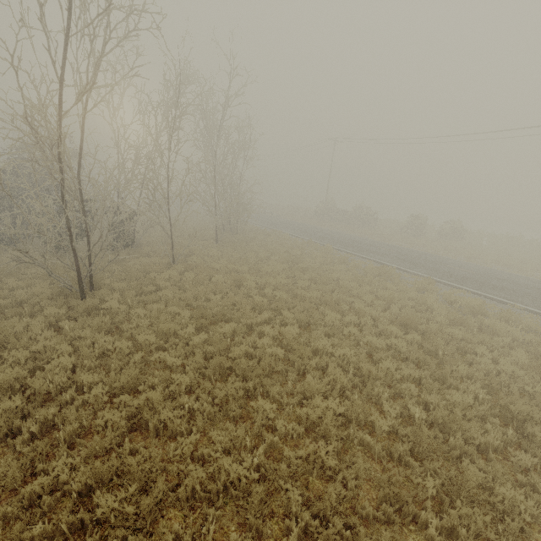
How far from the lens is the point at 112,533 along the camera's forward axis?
3.62m

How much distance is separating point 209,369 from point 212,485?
2935mm

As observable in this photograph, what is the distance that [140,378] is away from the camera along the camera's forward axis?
6340 mm

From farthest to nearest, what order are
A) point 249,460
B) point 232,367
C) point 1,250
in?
point 1,250, point 232,367, point 249,460

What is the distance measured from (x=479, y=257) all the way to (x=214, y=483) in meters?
27.0

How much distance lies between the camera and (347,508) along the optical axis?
4367 millimetres

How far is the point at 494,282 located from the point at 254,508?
17.8 m

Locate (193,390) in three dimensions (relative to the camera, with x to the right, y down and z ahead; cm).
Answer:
(-183, 286, 648)

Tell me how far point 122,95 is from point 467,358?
2073 cm

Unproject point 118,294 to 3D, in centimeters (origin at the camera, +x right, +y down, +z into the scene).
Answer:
(-585, 93, 1044)

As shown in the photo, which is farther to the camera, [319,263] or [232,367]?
[319,263]

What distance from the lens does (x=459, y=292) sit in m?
14.1

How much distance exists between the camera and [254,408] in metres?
5.73

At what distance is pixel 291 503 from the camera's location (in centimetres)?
412

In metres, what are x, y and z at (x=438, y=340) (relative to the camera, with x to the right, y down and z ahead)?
(5.29, 2.20, 8.53)

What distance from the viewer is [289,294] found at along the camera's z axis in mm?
12281

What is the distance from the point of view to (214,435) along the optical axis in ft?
16.9

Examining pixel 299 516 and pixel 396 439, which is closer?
pixel 299 516

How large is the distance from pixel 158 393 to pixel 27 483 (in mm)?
2222

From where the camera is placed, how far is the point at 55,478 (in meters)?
4.21

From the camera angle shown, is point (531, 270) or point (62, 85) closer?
point (62, 85)

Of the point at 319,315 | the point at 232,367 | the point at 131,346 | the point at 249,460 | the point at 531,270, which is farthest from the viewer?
the point at 531,270

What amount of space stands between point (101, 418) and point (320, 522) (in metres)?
4.47
